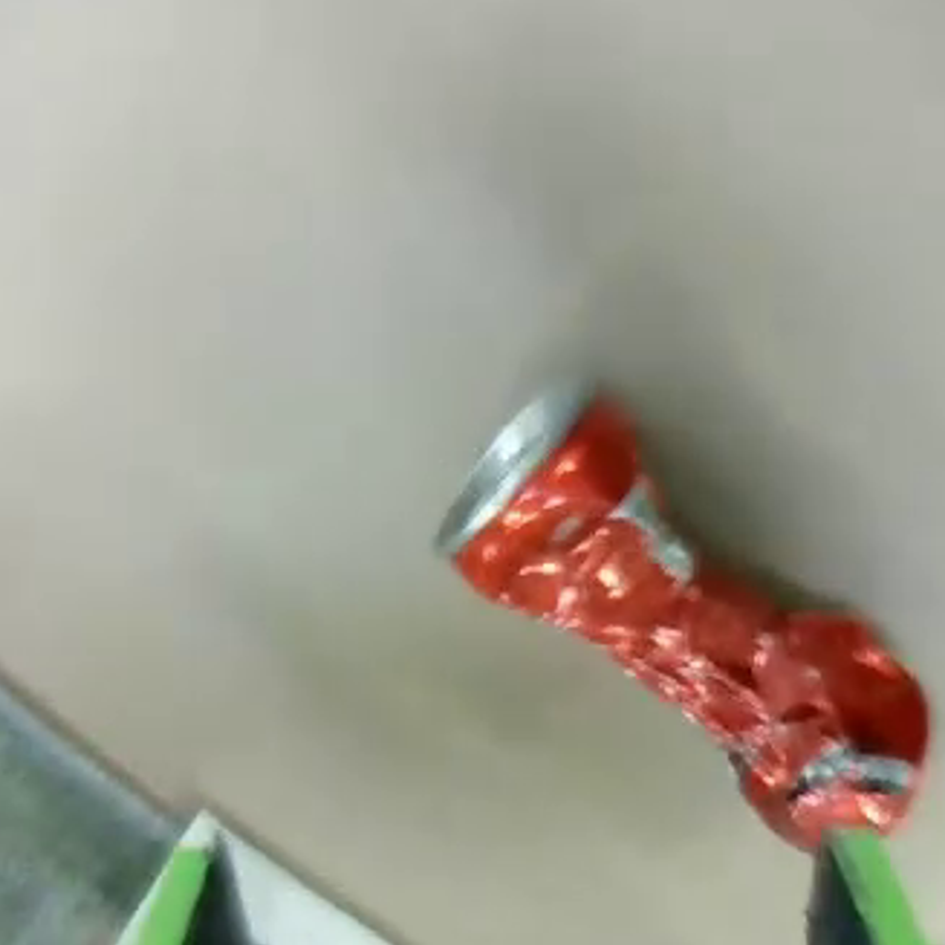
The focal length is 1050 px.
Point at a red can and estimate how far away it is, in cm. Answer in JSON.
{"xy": [559, 533], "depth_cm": 20.5}
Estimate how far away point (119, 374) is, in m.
0.24
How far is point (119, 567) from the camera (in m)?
0.26
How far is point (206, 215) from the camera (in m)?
0.23
